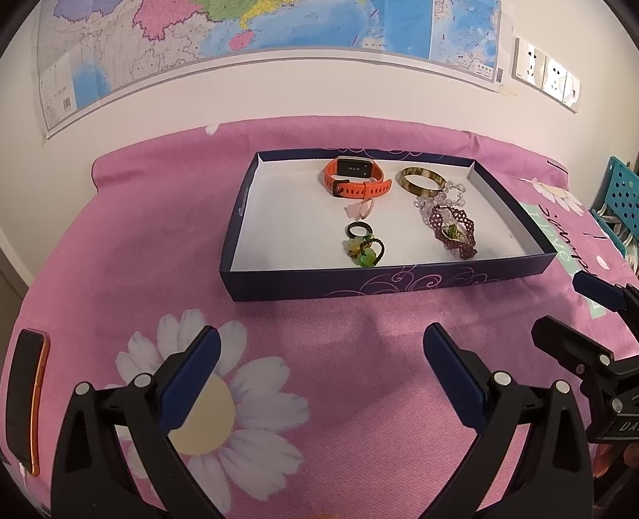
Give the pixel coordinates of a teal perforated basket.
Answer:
(623,200)

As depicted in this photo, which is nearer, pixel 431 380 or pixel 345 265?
pixel 431 380

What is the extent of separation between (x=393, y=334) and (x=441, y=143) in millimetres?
345

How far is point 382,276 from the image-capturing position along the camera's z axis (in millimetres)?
158

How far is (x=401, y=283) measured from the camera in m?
0.166

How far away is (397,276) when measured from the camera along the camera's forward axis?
0.159 metres

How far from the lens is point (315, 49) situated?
261mm

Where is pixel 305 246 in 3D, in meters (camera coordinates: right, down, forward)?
(-0.011, -0.011, 0.205)

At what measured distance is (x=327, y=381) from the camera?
0.134 meters

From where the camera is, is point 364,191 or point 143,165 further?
point 143,165

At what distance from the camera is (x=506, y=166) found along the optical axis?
366 mm

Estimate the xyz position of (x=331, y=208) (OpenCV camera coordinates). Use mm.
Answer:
(12, -50, 241)

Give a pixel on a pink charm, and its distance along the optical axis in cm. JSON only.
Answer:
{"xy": [358, 210], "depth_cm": 23.1}

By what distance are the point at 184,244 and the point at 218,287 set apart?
0.068m

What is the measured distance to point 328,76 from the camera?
293mm

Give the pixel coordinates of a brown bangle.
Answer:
(420, 181)

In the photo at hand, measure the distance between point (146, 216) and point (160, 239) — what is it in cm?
6.2

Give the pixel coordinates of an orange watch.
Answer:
[353, 181]

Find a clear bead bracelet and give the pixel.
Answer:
[444,198]

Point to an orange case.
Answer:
[25,400]

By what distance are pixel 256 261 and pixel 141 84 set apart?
0.377 m

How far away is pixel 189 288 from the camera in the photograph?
0.176 meters

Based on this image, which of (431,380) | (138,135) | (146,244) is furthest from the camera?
(138,135)
